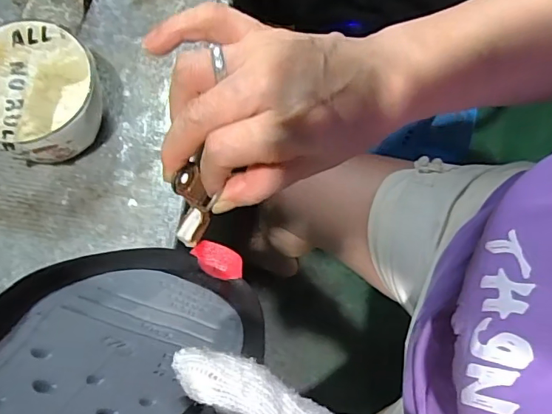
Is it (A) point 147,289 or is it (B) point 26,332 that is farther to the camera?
(A) point 147,289

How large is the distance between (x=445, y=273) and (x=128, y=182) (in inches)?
11.78

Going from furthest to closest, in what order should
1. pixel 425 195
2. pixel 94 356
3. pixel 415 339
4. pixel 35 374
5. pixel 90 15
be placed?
pixel 425 195
pixel 90 15
pixel 415 339
pixel 94 356
pixel 35 374

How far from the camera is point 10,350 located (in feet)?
0.480

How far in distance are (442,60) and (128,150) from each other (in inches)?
10.35

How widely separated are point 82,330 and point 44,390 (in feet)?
0.169

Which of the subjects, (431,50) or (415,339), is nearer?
(431,50)

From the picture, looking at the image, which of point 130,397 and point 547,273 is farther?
point 547,273

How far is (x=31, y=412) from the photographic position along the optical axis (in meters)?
0.124

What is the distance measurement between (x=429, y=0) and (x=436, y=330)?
1.207ft

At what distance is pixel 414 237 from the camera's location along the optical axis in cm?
52.1

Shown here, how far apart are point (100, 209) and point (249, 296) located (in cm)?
18.0

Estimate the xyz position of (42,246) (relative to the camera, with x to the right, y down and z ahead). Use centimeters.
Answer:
(-19.7, 3.5, 38.0)

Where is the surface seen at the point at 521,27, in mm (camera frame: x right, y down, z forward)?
(136, -97, 286)

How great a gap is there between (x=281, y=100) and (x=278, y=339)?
86.4 centimetres

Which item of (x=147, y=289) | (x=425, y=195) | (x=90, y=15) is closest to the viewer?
(x=147, y=289)

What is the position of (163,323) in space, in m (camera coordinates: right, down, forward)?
(-0.058, 0.061, 0.228)

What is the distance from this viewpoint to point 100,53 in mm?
446

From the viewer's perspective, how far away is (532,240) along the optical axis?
10.73 inches

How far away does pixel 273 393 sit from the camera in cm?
16.7

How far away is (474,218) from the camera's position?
18.44 inches

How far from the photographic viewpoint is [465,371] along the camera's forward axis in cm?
27.8

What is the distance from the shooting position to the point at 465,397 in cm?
26.9
